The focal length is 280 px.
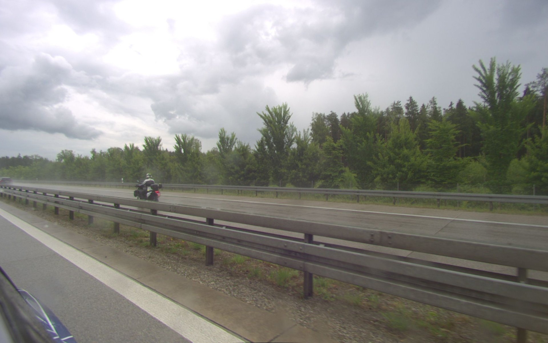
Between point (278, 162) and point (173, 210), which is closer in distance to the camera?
point (173, 210)

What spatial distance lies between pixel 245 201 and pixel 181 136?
1934 cm

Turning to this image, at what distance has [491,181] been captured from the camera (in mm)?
14835

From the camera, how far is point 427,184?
1687 centimetres

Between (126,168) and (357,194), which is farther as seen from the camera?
(126,168)

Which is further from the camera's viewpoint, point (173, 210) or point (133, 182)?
point (133, 182)

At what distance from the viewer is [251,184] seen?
86.6 feet

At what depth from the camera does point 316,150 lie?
22163mm

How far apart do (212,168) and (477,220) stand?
24423mm

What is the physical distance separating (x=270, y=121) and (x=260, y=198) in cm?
699

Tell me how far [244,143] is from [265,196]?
8.05 m

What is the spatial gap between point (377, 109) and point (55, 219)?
18727mm

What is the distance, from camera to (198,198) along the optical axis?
463 inches

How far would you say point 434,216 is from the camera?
422 inches

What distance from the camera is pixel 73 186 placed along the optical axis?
1953 inches

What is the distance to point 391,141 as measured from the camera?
18293 millimetres

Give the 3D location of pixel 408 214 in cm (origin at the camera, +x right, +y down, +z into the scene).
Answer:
(553, 170, 1139)

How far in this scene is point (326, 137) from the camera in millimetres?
21089

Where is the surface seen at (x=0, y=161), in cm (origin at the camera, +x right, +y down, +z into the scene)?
(-340, -11, 360)

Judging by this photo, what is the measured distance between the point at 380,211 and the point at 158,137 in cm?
3344

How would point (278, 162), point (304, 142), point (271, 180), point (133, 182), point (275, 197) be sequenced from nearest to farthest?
1. point (275, 197)
2. point (304, 142)
3. point (278, 162)
4. point (271, 180)
5. point (133, 182)

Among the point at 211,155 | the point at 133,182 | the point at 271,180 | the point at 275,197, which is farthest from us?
the point at 133,182

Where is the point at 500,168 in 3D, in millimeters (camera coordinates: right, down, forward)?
(11855, -121, 14610)
